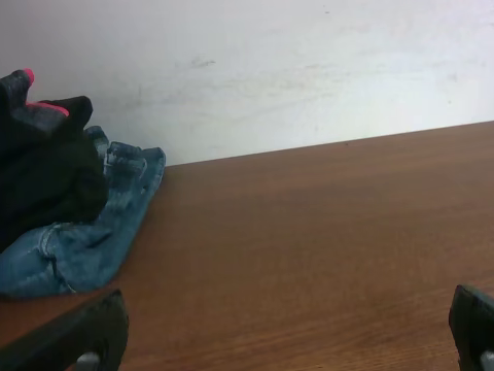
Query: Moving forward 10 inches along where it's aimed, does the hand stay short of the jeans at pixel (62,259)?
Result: No
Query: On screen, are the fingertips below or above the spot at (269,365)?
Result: The fingertips appear above the spot at (269,365) in the photo.
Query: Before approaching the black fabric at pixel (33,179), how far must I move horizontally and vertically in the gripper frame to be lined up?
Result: The alignment correction needed for the black fabric at pixel (33,179) in the gripper's own frame is 10.7 inches to the left and 2.9 inches down.
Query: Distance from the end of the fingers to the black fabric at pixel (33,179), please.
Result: The separation between the fingertips and the black fabric at pixel (33,179) measures 14.6 inches.
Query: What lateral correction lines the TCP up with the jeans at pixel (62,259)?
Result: The lateral move that lines the hand up with the jeans at pixel (62,259) is 9.0 inches to the left.
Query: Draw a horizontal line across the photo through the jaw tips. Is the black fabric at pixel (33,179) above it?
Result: Yes.
